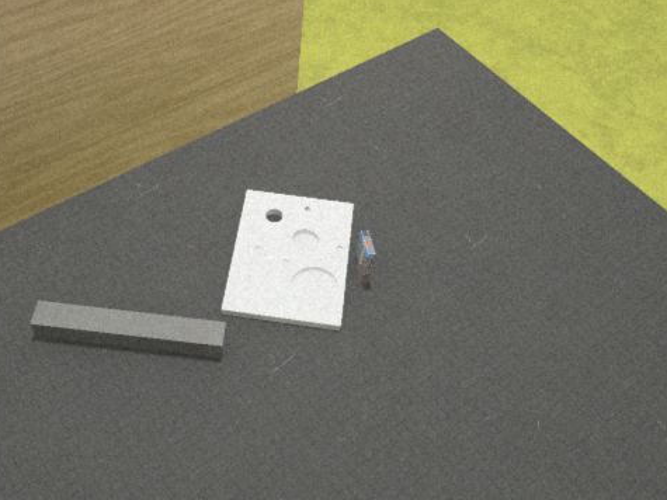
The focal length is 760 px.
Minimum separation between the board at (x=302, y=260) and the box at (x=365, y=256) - 0.8 centimeters
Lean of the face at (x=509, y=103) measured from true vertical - 90°
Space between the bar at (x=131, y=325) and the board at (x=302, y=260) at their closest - 2.2 centimeters
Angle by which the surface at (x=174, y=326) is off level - 0°
